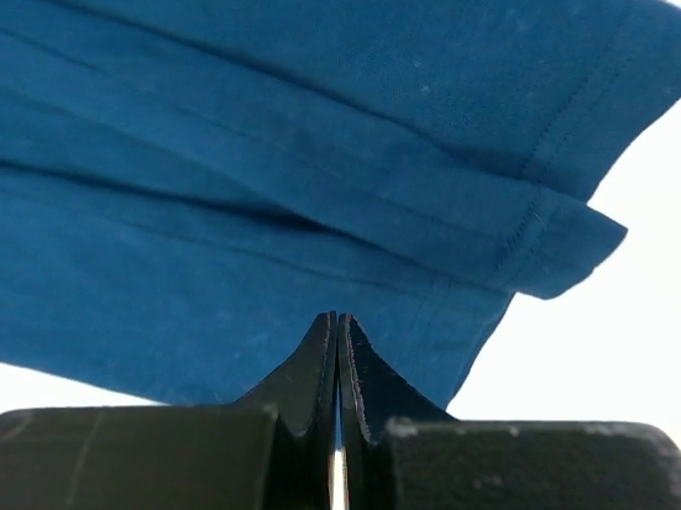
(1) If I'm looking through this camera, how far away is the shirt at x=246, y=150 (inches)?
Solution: 5.7 in
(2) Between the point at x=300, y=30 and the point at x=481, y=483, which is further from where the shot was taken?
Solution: the point at x=300, y=30
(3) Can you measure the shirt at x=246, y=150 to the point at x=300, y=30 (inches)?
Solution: 1.4 in
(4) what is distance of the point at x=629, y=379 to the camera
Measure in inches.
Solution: 7.6 in
